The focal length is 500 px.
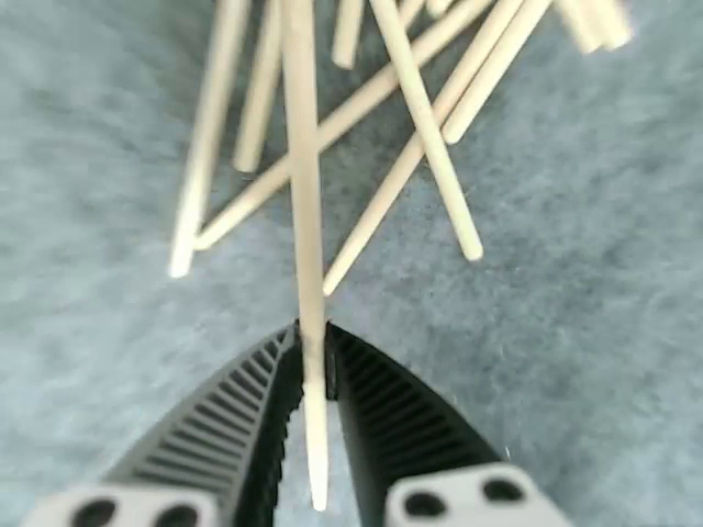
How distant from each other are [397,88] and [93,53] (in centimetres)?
7.8

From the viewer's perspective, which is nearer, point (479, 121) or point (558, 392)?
point (479, 121)

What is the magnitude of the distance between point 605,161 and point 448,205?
4.4 centimetres

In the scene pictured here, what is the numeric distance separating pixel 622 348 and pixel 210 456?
0.151 meters

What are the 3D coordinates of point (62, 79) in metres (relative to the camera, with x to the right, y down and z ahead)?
(-0.072, -0.046, 0.130)

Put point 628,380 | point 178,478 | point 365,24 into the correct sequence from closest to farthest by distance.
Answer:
1. point 178,478
2. point 365,24
3. point 628,380

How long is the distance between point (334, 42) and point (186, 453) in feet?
0.327

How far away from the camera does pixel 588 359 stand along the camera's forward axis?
0.586 feet

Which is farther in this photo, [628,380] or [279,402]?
[628,380]

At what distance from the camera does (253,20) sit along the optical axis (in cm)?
12.4

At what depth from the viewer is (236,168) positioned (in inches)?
5.61

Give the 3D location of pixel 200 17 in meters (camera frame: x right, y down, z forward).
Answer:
(-0.035, -0.059, 0.123)

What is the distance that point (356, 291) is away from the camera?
0.532ft

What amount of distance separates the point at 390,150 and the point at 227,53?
0.050 meters

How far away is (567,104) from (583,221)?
1.46 inches

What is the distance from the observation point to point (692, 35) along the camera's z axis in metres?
0.122

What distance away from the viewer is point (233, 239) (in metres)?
0.154

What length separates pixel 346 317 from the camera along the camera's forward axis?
16.7cm

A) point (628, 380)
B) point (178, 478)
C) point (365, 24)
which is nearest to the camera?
point (178, 478)

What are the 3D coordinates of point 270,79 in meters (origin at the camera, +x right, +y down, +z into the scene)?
(-0.018, -0.046, 0.129)

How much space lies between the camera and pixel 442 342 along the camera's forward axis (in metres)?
0.174

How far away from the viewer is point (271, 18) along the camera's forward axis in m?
0.123
